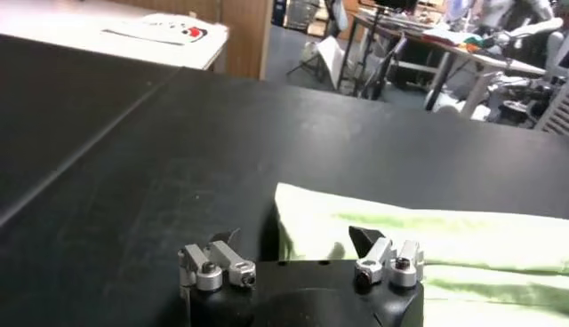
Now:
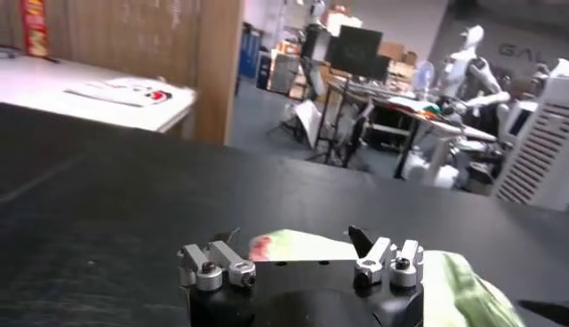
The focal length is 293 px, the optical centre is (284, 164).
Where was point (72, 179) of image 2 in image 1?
[148, 118]
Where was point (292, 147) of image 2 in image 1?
[314, 88]
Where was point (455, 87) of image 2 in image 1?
[498, 15]
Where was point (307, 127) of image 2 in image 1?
[329, 66]
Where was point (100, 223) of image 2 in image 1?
[191, 160]
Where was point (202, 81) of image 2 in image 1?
[231, 15]
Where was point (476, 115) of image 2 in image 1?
[518, 47]
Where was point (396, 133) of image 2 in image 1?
[424, 71]
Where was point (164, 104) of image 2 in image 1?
[202, 41]
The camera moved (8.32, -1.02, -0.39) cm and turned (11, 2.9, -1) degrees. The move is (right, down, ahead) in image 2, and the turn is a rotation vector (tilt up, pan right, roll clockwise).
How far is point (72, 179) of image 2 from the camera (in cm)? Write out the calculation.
In image 1: (148, 118)
Lens distortion: small
Corrected for the turn = (148, 118) rotated by (-11, -2.9, 1) degrees = (132, 172)
Shift in x = 132 - 72 = 60 px
Pixels from centre = 132 - 284 = -152 px
Depth = (focal length * move right - pixels from centre * move ahead) / shift = (293 * 8.32 - (-152) * (-0.39)) / 60 = (2437.76 - 59.28) / 60 = 2378.48 / 60 = 39.6 cm
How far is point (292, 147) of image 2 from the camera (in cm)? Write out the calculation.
In image 1: (314, 88)
Lens distortion: small
Corrected for the turn = (314, 88) rotated by (-11, -2.9, 1) degrees = (299, 146)
Shift in x = 299 - 292 = 7 px, too small to triangulate
Depth: about 324.7 cm
